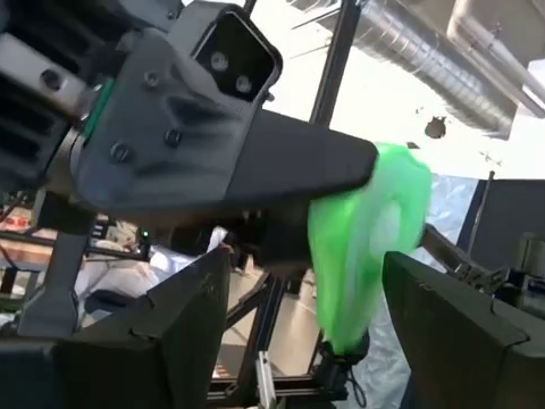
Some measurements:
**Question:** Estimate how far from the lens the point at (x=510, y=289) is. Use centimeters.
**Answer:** 30.8 centimeters

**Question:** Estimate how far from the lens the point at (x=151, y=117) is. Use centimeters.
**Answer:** 11.3 centimeters

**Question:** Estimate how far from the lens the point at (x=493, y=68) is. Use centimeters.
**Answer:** 298.3 centimeters

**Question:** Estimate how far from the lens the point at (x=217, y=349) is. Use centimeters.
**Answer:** 9.3 centimeters

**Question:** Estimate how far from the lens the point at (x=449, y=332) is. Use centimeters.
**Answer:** 7.4 centimeters

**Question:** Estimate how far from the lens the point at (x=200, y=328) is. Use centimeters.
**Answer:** 7.7 centimeters

